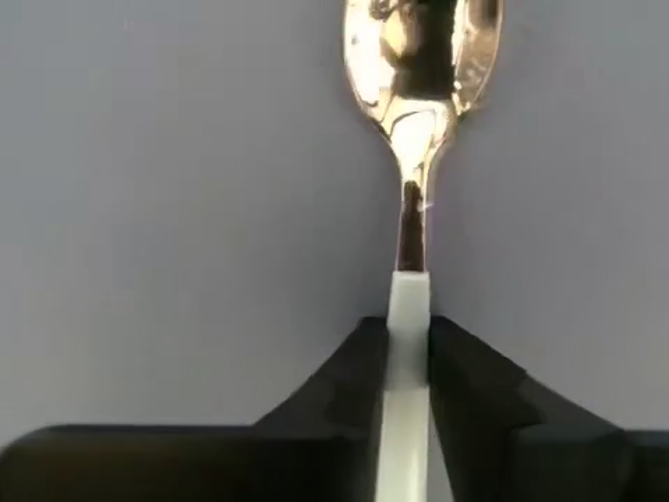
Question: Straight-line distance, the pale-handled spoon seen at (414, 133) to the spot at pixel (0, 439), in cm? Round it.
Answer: 12 centimetres.

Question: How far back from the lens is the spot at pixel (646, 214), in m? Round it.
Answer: 0.09 metres.

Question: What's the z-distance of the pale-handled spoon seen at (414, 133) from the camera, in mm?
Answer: 84 millimetres.

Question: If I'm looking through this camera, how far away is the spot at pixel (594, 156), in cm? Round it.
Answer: 8 centimetres.

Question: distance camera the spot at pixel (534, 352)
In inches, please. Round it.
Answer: 4 inches.

